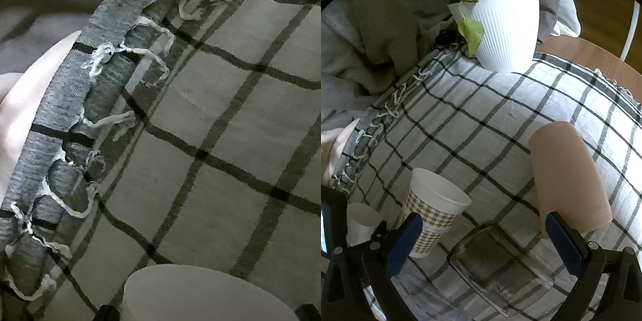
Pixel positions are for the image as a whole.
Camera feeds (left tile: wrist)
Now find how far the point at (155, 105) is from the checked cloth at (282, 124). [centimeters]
8.4 cm
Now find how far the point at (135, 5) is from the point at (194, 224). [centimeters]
15.6 cm
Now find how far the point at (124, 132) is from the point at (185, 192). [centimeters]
6.7 cm
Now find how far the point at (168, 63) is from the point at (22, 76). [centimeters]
11.8 cm
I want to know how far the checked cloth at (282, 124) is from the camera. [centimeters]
13.9 cm
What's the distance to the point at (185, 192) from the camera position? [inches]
6.3 in
